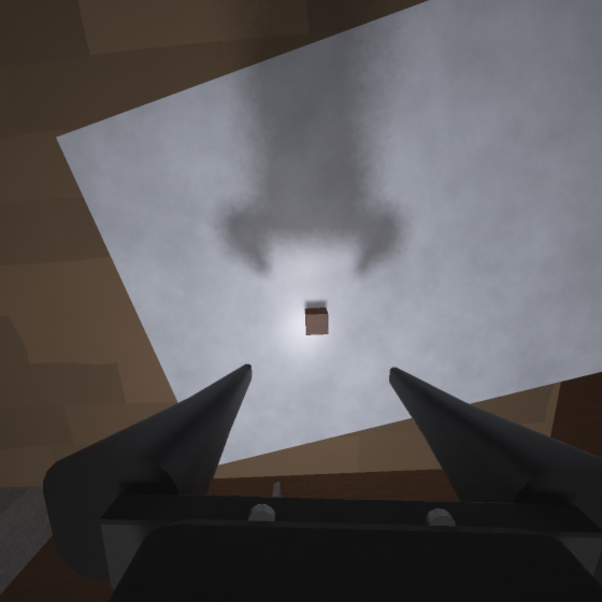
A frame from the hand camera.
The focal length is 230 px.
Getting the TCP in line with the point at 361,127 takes 40 mm to the right and 167 mm up.
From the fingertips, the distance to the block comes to 89 mm.
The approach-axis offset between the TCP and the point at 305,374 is 112 mm.
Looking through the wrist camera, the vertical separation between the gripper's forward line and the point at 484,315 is 4 mm up.
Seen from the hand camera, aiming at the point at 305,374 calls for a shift down.
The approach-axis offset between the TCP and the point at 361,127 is 106 mm.
